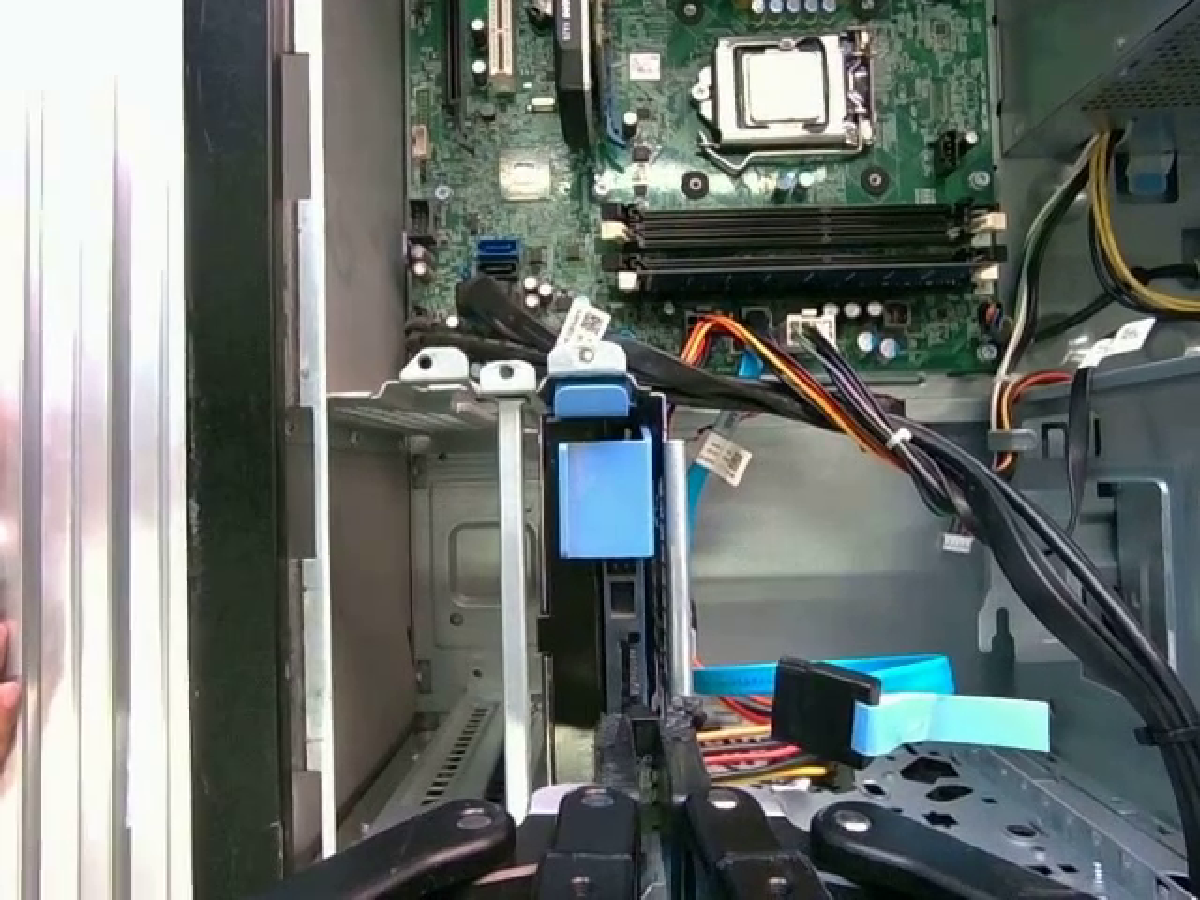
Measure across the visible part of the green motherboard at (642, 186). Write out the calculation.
Physical size ≈ 24.5 cm
Edges: (407, 186), (994, 186)
Size in pixels = 994 − 407 = 587 px
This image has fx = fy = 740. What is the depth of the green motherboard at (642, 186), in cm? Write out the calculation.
Distance = focal length × physical size / size in pixels = 740 × 24.5 / 587 = 30.9 cm
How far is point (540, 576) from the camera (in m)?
0.170
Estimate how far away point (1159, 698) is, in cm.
18.8
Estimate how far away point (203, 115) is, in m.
0.151
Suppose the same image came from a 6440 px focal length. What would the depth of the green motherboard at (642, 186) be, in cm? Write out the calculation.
Distance = focal length × physical size / size in pixels = 6440 × 24.5 / 587 = 268.8 cm
